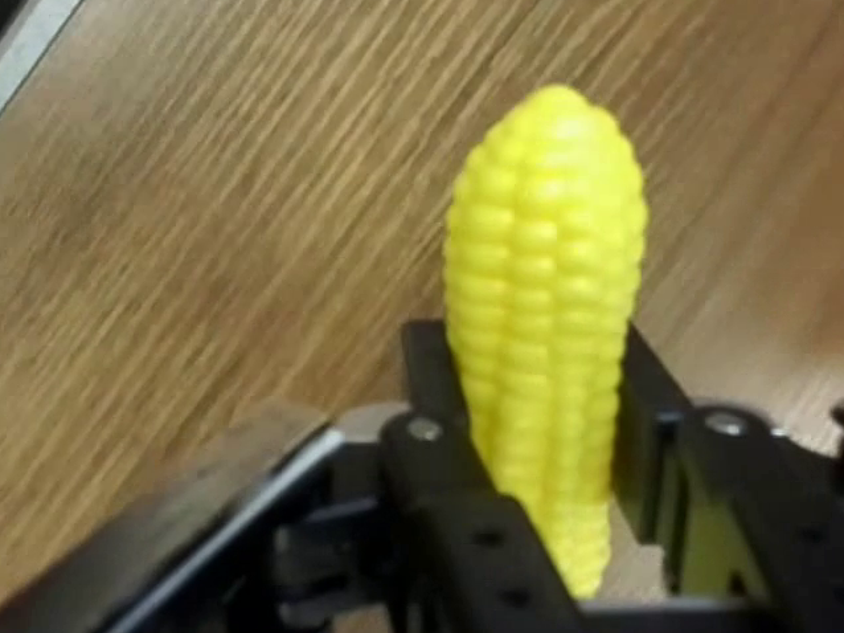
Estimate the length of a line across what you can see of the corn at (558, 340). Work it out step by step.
Actual size ≈ 2.7 cm
Edges: (448, 327), (624, 348)
Size in pixels = sqrt((624 - 448)^2 + (348 - 327)^2) = 177 px
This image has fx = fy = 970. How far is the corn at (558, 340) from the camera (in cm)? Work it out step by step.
Depth = focal length * actual size / size in pixels = 970 * 2.7 / 177 = 14.8 cm
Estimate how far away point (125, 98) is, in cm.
20.9
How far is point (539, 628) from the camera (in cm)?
8.4
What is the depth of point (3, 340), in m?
0.21
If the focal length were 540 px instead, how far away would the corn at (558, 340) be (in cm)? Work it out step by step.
Depth = focal length * actual size / size in pixels = 540 * 2.7 / 177 = 8.2 cm
